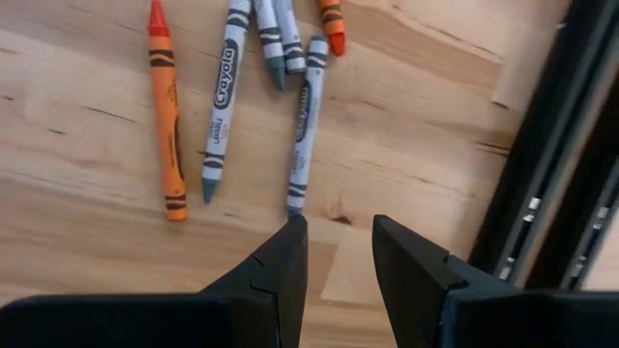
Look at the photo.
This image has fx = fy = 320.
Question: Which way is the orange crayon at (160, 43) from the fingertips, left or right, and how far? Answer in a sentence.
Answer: In the left-right direction, the orange crayon at (160, 43) is displaced from the claw by 2.9 inches to the left.

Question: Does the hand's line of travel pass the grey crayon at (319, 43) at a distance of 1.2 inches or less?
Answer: No

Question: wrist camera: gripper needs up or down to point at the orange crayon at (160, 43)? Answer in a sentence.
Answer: Aiming the end effector at the orange crayon at (160, 43) requires, in the camera image, a move up.

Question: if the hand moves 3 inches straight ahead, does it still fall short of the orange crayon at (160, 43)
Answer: No

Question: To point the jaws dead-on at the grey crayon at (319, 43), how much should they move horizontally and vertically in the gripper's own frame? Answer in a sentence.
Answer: The in-plane displacement from the gripper axis to the grey crayon at (319, 43) amounts to 0.3 inches to the left and 2.4 inches up.

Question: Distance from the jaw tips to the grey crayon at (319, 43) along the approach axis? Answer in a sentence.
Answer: The forward offset of the grey crayon at (319, 43) from the gripper's fingertips along the gripper's axis is 2.4 inches.

